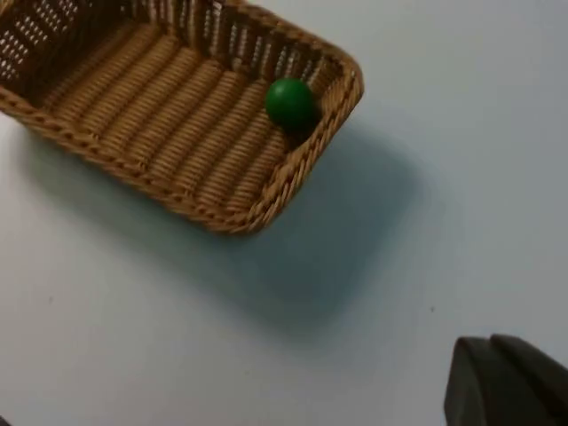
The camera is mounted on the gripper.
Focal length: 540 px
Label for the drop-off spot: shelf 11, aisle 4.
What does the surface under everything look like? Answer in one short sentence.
It is a plain, smooth, pale blue-grey surface.
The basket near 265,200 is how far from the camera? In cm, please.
38.6 centimetres
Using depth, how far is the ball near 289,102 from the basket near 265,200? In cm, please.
10.9 centimetres
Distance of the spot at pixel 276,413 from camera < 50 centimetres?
yes
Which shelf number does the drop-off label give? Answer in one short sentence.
The label gives shelf 11.
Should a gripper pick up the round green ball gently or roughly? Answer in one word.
Gently
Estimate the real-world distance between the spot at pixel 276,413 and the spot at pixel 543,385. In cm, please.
31.4 centimetres
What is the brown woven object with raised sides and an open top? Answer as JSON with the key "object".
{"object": "basket"}
